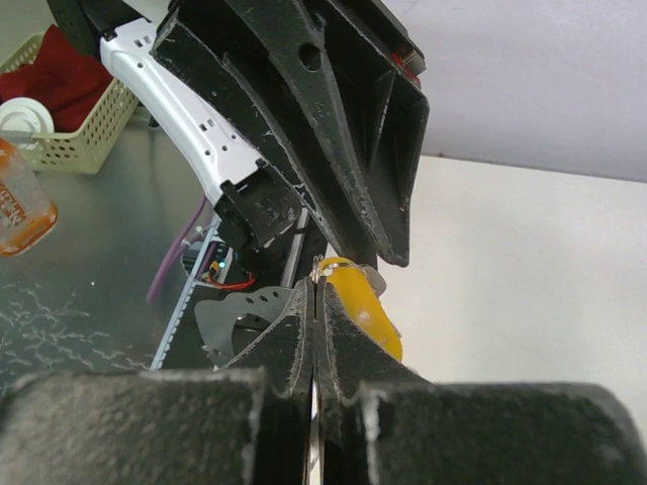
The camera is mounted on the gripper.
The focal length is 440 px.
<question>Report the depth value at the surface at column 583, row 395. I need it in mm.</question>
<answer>about 33 millimetres</answer>
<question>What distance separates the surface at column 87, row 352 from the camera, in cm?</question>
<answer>about 49.0 centimetres</answer>
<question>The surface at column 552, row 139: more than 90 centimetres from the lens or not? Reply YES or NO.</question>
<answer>NO</answer>
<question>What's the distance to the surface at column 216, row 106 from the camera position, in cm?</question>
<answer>about 17.2 centimetres</answer>
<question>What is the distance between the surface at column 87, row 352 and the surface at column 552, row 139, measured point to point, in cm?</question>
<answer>about 73.8 centimetres</answer>
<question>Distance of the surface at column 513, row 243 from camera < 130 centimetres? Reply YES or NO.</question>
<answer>YES</answer>
